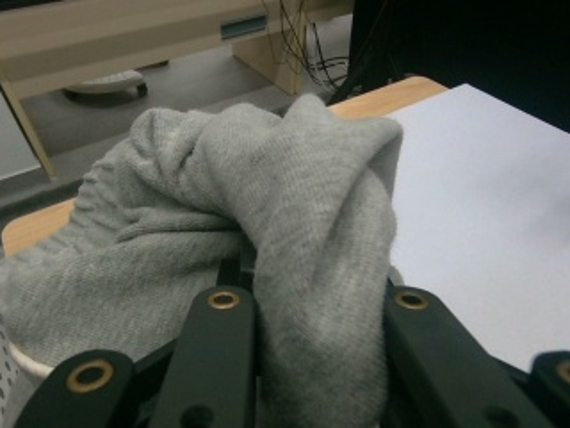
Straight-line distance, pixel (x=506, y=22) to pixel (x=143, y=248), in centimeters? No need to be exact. It comes to 147 centimeters.
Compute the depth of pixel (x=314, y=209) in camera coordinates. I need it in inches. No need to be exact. Close to 3 inches.
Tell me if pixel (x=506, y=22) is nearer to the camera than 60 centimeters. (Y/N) N.
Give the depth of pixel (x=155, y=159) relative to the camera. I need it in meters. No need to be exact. Approximately 0.12 meters.
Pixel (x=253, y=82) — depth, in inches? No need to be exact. I'd say 81 inches.
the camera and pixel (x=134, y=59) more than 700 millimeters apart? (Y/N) Y.
